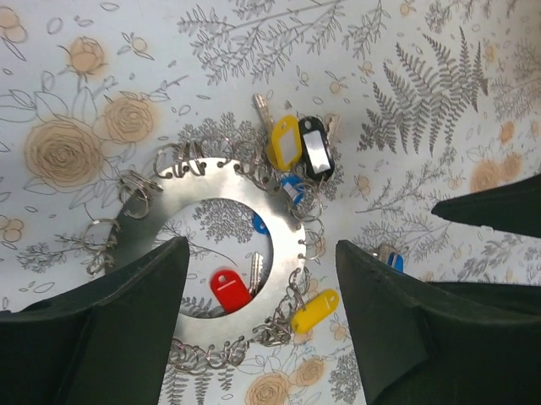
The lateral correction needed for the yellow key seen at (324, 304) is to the right.
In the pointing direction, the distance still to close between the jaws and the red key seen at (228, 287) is 2.6 cm.
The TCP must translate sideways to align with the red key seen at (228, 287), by 2.4 cm left.
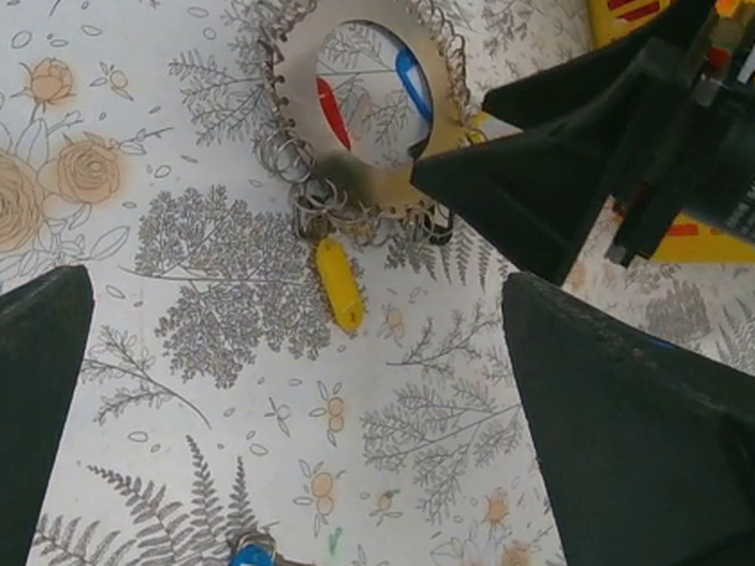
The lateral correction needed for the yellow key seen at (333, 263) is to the right.
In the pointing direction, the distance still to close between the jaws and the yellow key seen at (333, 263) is 12.0 cm.
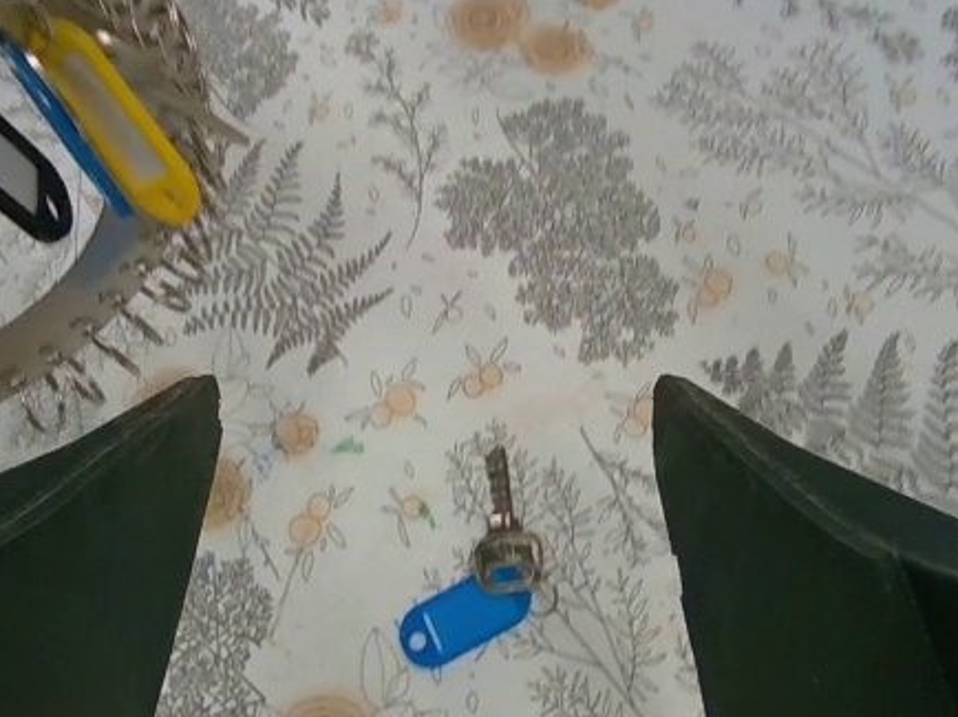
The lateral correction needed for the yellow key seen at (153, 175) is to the left.
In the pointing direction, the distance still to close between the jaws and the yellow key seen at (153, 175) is 4.9 cm.
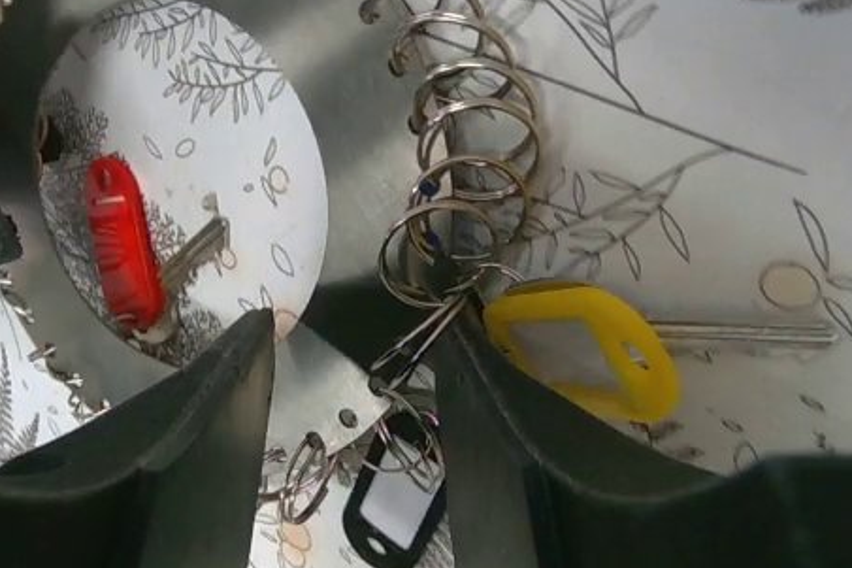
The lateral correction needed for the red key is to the left.
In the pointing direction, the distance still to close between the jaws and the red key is 3.9 cm.
